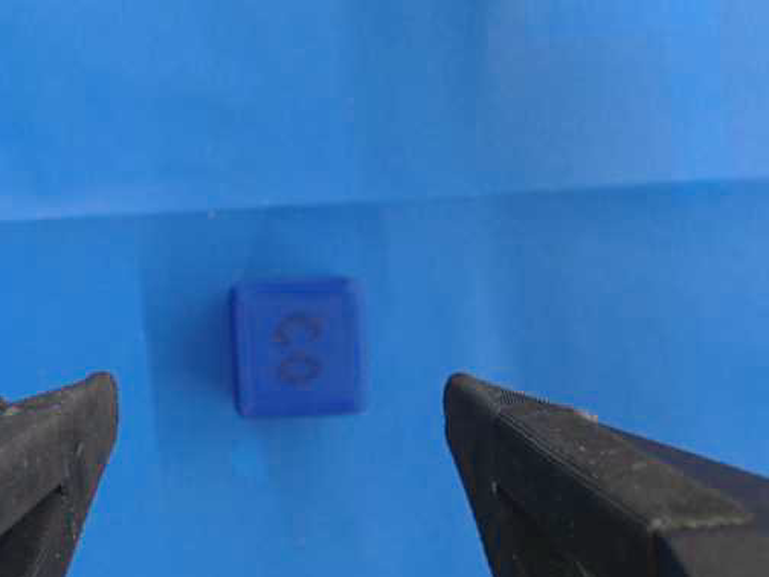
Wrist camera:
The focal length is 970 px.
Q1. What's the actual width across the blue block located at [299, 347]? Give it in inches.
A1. about 1.5 inches

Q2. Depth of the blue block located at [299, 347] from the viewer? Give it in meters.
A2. about 0.285 meters

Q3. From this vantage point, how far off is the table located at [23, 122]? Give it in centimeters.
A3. about 31.9 centimeters

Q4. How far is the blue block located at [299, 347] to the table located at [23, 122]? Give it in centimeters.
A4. about 12.1 centimeters

